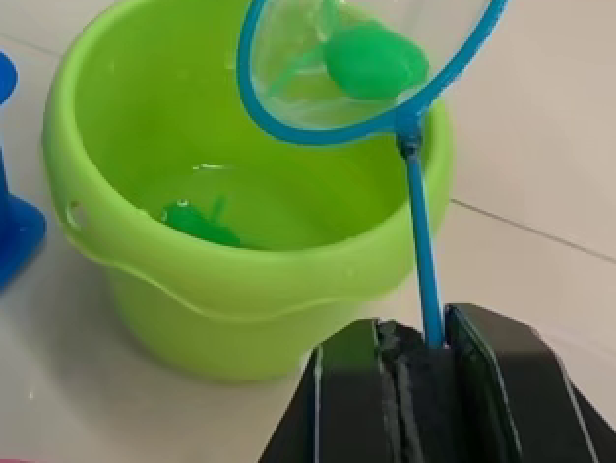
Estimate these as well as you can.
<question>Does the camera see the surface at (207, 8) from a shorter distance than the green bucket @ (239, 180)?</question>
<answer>Yes</answer>
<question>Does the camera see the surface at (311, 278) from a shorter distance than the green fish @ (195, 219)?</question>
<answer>Yes</answer>
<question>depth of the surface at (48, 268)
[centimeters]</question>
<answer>About 28.6cm from the camera.</answer>
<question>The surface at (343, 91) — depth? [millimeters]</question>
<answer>Close to 189mm.</answer>
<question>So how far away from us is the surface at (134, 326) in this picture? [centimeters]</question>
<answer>About 25.9cm.</answer>
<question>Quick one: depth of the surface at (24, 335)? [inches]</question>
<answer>It's about 10.8in away.</answer>
